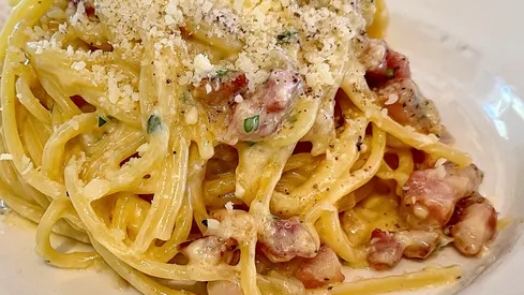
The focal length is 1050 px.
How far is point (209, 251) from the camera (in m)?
0.310
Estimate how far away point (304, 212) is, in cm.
32.3
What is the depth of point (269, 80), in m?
0.312
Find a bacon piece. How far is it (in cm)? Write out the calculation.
Pixel: (437, 193)
Opposite edges: (407, 215), (476, 166)
Apparent span = sqrt((476 - 407)^2 + (215 - 166)^2) = 85 px
Real span ≈ 2.6 cm
Depth = focal length * real span / apparent span = 1050 * 2.6 / 85 = 32.1 cm
